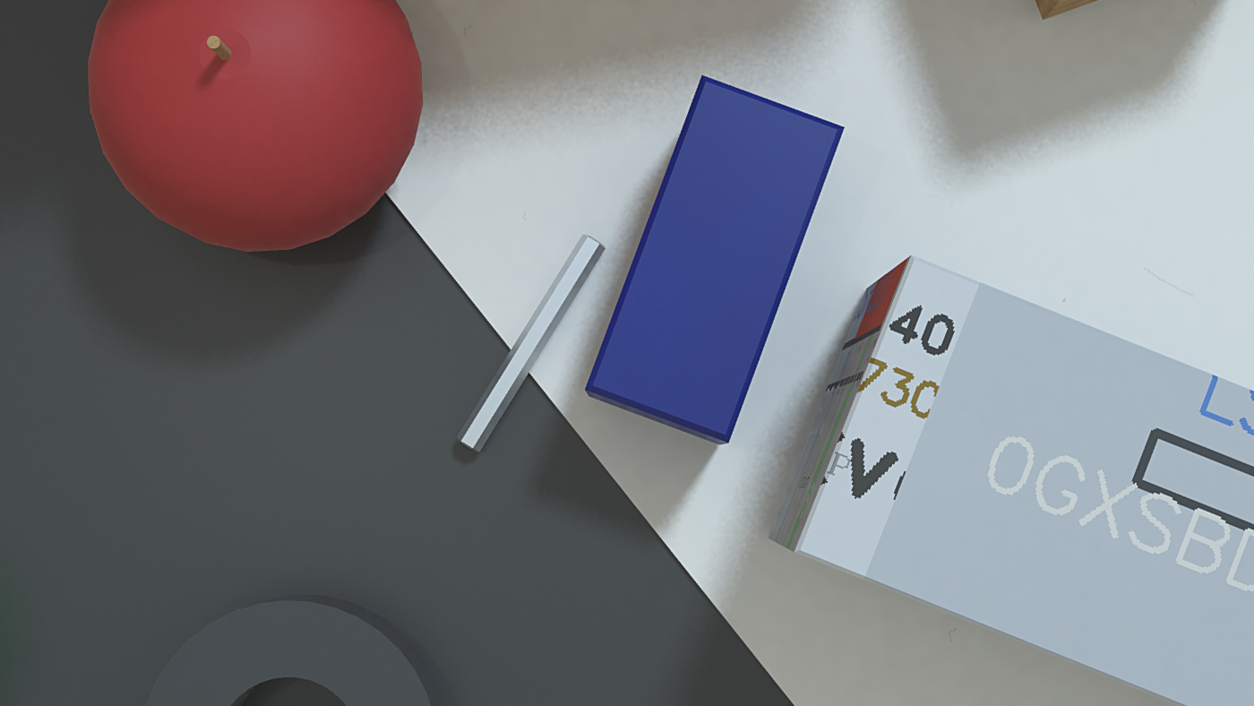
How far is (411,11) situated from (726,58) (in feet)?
0.24

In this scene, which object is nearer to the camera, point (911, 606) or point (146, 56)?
point (146, 56)

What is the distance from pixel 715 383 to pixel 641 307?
22 mm

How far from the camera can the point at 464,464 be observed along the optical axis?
42.7cm

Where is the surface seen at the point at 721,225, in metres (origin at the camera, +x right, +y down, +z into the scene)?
(0.020, -0.027, 0.387)

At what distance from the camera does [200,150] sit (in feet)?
1.21

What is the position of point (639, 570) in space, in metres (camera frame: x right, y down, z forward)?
(0.003, 0.050, 0.425)

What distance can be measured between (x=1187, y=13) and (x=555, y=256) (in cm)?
15.7

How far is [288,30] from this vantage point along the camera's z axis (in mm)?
368

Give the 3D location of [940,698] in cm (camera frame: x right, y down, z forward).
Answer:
(7.1, 7.8, 42.2)

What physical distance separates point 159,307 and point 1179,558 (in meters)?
0.23

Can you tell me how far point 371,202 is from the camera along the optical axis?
397 mm

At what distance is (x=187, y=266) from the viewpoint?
430 mm

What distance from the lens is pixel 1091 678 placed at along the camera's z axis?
16.62 inches

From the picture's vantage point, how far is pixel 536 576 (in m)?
0.42

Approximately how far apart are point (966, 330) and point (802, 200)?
5.0 centimetres

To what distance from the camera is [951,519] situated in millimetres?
354

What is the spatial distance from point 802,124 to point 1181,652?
130mm

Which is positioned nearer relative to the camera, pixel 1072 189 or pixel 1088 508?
pixel 1088 508

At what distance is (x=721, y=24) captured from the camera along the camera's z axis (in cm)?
43.1
